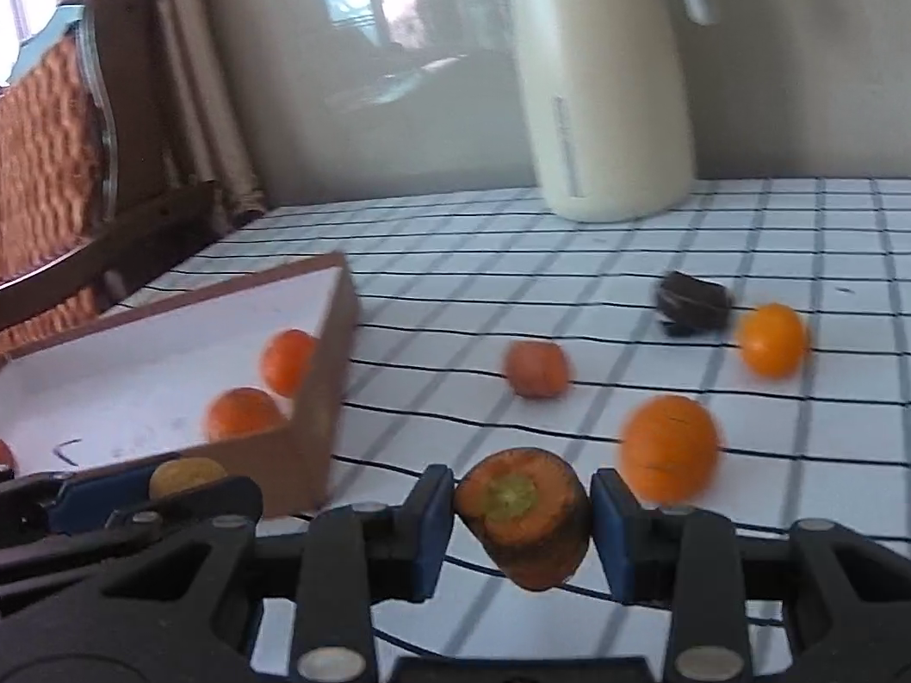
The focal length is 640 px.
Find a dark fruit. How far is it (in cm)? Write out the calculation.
Location: (694, 304)
Edge pixels: (653, 304), (733, 304)
Apparent span = 733 - 653 = 80 px
Actual span: about 4.2 cm
Distance from the camera = focal length * actual span / apparent span = 640 * 4.2 / 80 = 33.6 cm
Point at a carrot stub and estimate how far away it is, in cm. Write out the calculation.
Location: (526, 517)
Edge pixels: (485, 550), (579, 479)
Apparent span = sqrt((579 - 485)^2 + (550 - 479)^2) = 118 px
Actual span: about 2.4 cm
Distance from the camera = focal length * actual span / apparent span = 640 * 2.4 / 118 = 13.0 cm
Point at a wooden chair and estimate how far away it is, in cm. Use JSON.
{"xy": [22, 194], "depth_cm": 80.6}
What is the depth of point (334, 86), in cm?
72.6
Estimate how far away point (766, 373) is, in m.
0.28
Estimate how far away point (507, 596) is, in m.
0.21
